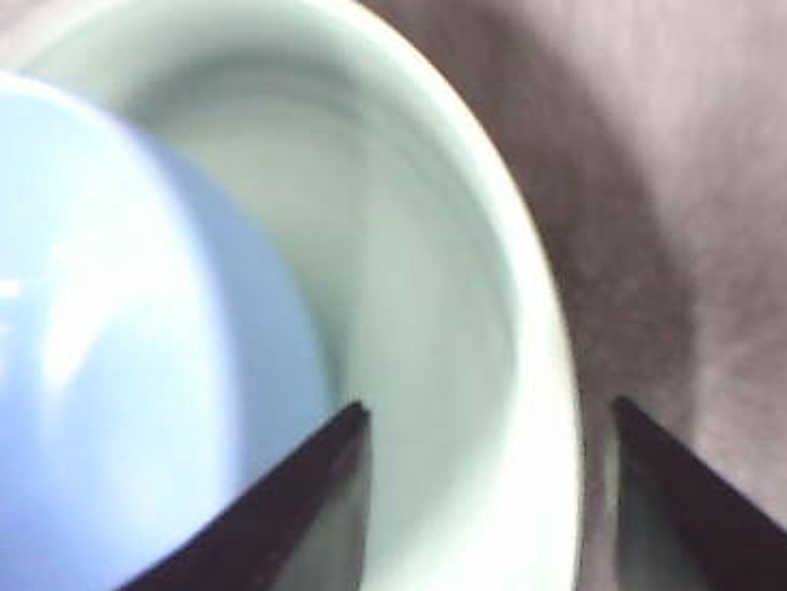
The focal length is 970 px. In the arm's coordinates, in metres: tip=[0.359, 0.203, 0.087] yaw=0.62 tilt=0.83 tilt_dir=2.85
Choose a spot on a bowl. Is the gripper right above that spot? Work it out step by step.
Bowl: pixel (16, 376)
Spot straight below the gripper: (668, 440)
Error right in the picture ≈ -0.144 m
Error up in the picture ≈ 0.013 m
Picture right, in the arm's axes = (cos(yaw), sin(yaw)) = (cos(0.62), sin(0.62)) = (0.814, 0.581)
Picture up, in the arm's axes = (-sin(yaw), cos(yaw)) = (-0.581, 0.814)
Move = error right × picture right + error up × picture up = -0.144 × (0.814, 0.581) + 0.013 × (-0.581, 0.814) = (-0.125, -0.073) m
Goal = tip + move = (0.359, 0.203) + (-0.125, -0.073) = (0.234, 0.130) m
Distance to move = √((-0.125)² + (-0.073)²) = 0.145 m
Lined up (within 0.02 m)? 0.145 ≥ 0.02, so no
